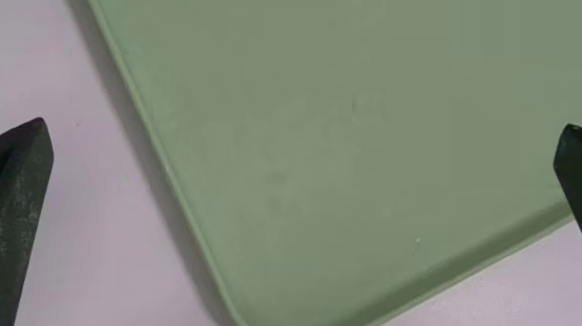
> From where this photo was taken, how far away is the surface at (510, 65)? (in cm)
About 32.1 cm
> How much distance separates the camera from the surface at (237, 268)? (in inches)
About 10.9 in
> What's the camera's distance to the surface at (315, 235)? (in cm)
About 28.7 cm
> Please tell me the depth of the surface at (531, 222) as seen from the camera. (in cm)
About 31.4 cm
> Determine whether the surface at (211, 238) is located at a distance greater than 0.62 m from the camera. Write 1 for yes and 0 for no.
0
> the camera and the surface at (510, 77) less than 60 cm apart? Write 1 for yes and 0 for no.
1
